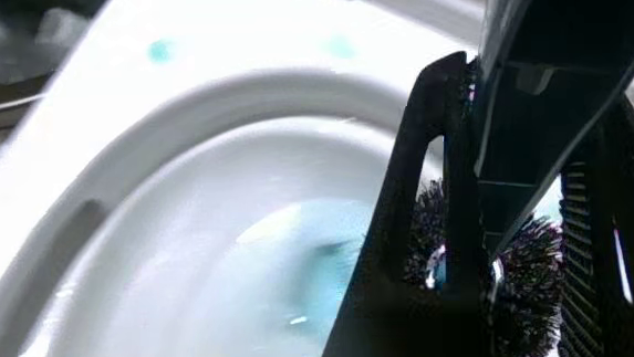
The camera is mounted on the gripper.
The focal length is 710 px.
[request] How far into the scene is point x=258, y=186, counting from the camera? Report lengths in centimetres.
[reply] 55.9 cm
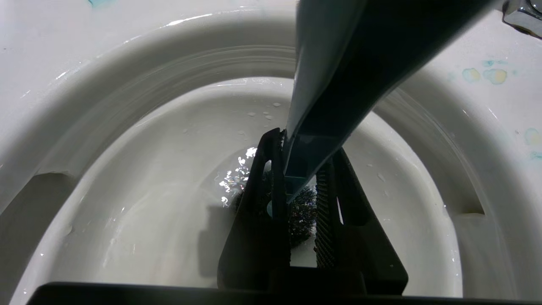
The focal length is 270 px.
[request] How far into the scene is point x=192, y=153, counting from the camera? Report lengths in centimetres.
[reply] 24.2 cm
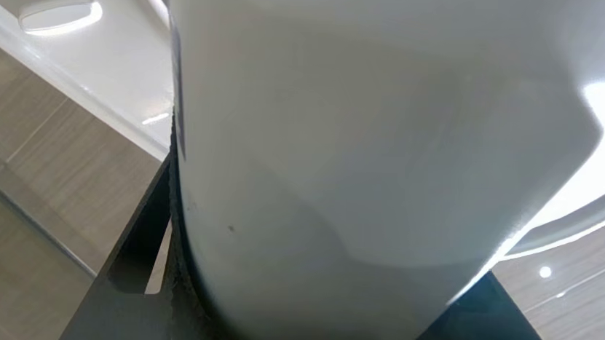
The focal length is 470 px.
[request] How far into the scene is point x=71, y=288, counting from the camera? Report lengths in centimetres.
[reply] 63.5 cm
